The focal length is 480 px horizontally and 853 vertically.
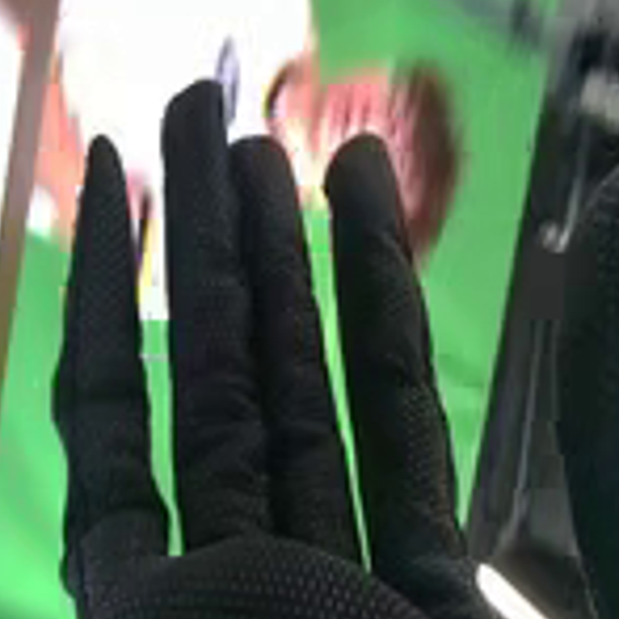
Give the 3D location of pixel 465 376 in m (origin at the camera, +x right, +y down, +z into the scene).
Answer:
(0.514, 0.129, 1.634)

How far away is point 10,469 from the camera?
4.373 ft

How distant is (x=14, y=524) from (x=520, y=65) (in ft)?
5.979

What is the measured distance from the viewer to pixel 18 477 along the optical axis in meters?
1.343

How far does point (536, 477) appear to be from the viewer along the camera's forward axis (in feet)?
10.156

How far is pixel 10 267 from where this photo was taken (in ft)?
1.289

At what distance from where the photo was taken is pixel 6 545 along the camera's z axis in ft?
4.475

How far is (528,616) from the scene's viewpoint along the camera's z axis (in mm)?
2587

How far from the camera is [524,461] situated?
315.1 cm

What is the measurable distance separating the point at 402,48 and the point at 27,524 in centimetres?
142.7

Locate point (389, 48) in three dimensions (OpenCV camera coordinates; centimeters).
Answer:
(24.2, -45.2, 152.2)

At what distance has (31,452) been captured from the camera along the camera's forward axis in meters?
1.338

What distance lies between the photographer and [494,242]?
1.695m

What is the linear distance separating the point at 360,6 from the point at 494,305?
2.387 feet

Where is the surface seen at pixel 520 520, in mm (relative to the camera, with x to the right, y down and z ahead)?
(1325, 756, 3106)
